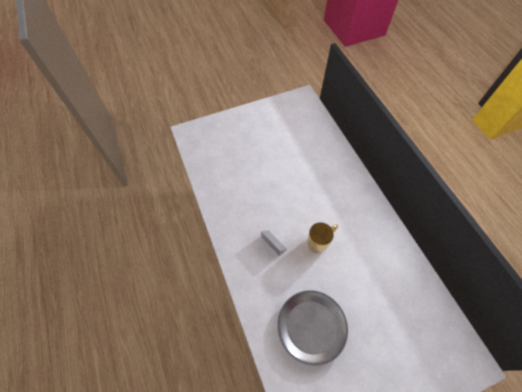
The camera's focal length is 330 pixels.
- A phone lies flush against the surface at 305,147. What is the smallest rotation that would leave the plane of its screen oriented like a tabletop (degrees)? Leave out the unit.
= 0
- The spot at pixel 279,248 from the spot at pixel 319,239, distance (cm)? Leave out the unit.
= 14.9
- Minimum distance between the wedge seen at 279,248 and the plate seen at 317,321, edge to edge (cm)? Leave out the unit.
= 13.1
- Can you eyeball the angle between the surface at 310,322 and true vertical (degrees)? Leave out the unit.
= 90
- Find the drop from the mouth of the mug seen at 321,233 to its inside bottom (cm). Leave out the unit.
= 8.8
